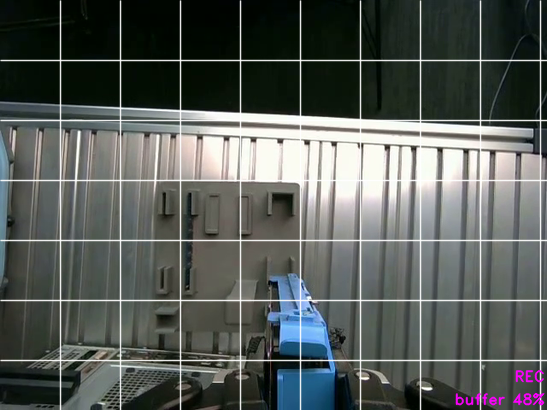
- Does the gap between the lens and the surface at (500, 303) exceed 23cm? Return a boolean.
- True
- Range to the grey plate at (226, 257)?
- 48.1cm
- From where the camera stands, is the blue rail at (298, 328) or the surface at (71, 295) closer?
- The blue rail at (298, 328)
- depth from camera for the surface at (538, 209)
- 49.8cm
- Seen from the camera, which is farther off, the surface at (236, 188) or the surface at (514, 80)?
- The surface at (514, 80)
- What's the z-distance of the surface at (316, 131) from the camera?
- 49.8cm
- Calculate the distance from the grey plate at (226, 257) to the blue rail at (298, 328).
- 35.5cm
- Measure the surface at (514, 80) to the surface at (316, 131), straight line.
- 122.0cm
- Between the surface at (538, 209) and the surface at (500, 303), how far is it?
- 15.1cm
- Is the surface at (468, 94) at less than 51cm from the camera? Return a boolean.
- False
